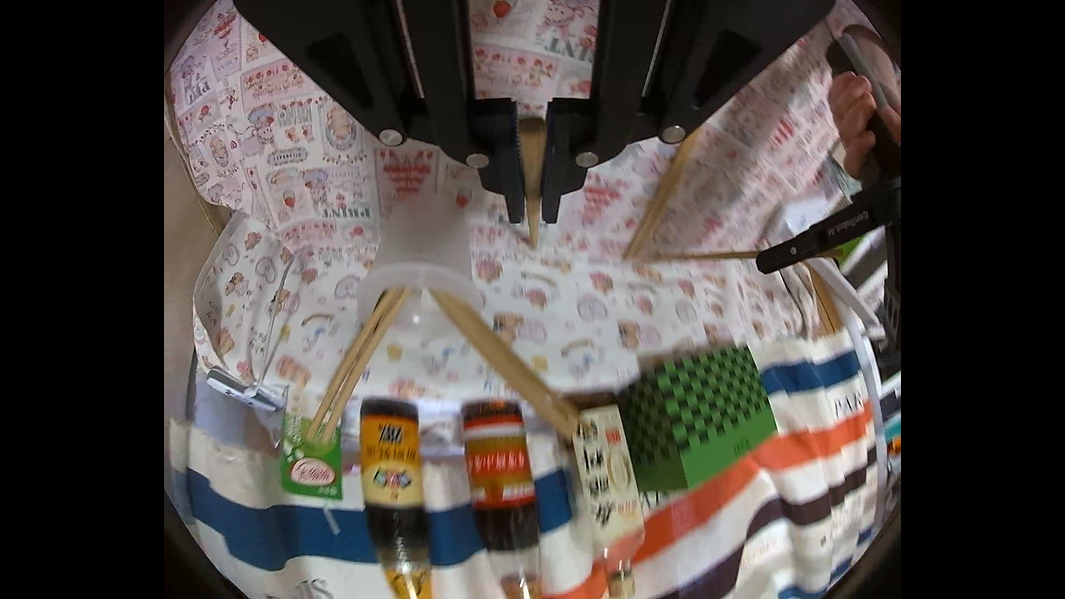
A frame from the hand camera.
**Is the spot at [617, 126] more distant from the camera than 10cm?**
no

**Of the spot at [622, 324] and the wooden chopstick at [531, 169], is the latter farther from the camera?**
no

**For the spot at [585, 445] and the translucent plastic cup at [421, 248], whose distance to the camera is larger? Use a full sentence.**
Comparing the translucent plastic cup at [421, 248] and the spot at [585, 445], the more distant object is the spot at [585, 445].

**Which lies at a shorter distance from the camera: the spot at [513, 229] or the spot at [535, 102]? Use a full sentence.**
Looking at the spot at [513, 229] and the spot at [535, 102], what sits nearer the lens is the spot at [535, 102].

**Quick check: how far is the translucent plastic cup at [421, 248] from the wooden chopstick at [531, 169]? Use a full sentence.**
The distance of the translucent plastic cup at [421, 248] from the wooden chopstick at [531, 169] is about 11.5cm.

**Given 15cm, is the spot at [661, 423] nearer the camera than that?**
no

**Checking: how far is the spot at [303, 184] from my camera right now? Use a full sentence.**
The camera is separated from the spot at [303, 184] by 17.4cm.

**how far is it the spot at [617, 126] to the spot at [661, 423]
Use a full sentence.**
A straight line from the spot at [617, 126] to the spot at [661, 423] would be 25.1cm long.

